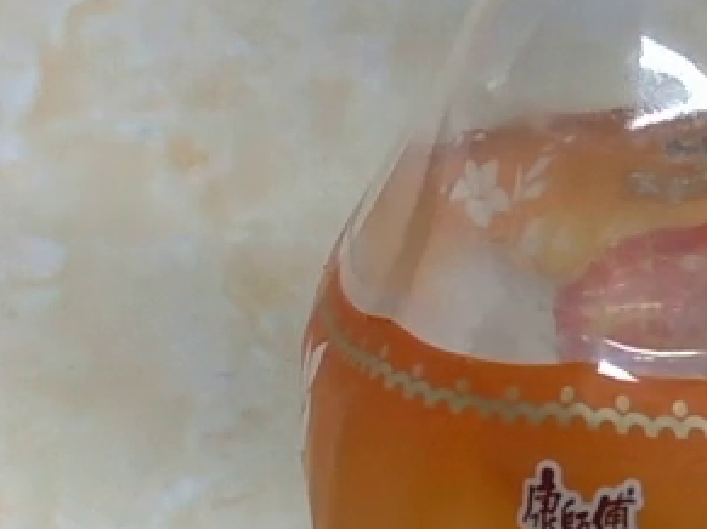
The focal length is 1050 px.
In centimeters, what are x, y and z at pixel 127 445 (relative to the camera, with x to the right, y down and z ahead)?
(-6.8, 5.7, 34.0)

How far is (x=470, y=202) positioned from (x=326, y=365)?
1.9 cm

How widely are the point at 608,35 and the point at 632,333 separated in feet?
0.09

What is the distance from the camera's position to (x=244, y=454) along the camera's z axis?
1.090 feet

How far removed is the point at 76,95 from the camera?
37.0cm

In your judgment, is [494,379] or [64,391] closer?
[494,379]

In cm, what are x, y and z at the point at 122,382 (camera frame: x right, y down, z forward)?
(-6.9, 3.8, 34.5)

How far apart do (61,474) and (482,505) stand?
11.25 inches

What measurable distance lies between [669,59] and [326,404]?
0.135 feet

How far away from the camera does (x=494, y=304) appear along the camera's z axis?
82 millimetres

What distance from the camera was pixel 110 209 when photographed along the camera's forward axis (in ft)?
1.18

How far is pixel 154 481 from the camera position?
1.103 feet

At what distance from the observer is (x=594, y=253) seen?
8.2cm

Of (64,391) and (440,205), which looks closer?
(440,205)

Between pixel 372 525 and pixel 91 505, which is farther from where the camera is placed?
pixel 91 505

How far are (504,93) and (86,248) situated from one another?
282 mm

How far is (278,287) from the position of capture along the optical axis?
13.45 inches

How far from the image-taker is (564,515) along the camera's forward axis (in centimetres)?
7.6

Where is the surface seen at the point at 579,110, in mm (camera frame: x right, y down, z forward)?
(19, -13, 88)

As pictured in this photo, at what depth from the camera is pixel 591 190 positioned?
0.09m
